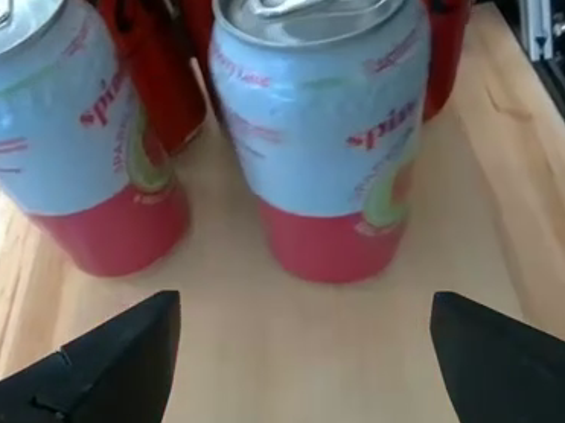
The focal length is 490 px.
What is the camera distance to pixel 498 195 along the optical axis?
15.95 inches

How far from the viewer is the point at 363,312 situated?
0.21 m

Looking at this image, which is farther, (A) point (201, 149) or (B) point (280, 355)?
(A) point (201, 149)

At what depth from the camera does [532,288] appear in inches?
14.02

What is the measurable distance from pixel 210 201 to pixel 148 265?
0.155 ft

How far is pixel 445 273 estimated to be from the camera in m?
0.21

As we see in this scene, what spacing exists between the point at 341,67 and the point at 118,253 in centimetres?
13.1

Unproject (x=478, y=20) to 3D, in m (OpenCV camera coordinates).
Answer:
(0.210, -0.204, 0.538)

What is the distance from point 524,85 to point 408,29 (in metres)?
0.40

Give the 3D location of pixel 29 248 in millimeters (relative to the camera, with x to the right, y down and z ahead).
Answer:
(-231, 34, 441)

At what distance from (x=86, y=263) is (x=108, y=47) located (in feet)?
0.32

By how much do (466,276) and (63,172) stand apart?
166 millimetres

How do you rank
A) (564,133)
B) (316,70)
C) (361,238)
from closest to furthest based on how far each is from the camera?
(316,70) → (361,238) → (564,133)

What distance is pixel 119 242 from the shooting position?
20.7cm

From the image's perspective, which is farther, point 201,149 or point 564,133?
point 564,133

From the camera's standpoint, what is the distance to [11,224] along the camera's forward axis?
461 mm

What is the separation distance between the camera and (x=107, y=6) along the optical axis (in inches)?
7.86

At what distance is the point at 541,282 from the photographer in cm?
35.7

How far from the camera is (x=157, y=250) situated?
22.5cm

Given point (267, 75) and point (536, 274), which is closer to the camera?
point (267, 75)

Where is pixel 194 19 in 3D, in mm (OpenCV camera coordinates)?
(-39, -84, 216)

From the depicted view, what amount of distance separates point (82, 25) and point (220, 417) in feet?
0.49

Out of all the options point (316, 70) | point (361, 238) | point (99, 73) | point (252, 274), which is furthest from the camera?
point (252, 274)
